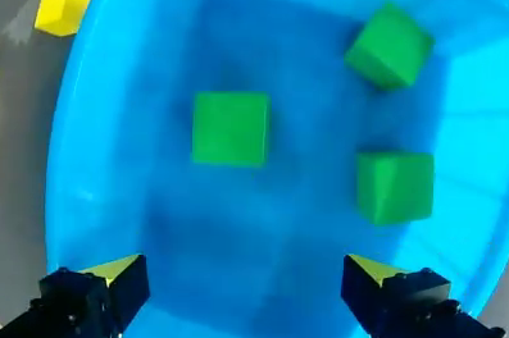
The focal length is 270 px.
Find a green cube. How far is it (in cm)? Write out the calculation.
Pixel: (230, 127)
Opposite edges: (194, 129), (267, 129)
Span in the image = 267 − 194 = 73 px
Actual span ≈ 2.9 cm
Depth = focal length × actual span ÷ span in the image = 270 × 2.9 ÷ 73 = 10.7 cm
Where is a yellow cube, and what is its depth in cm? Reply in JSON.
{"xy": [64, 0], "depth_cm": 11.6}
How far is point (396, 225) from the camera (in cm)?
13.3
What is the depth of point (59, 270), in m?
0.069
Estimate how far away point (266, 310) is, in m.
0.148
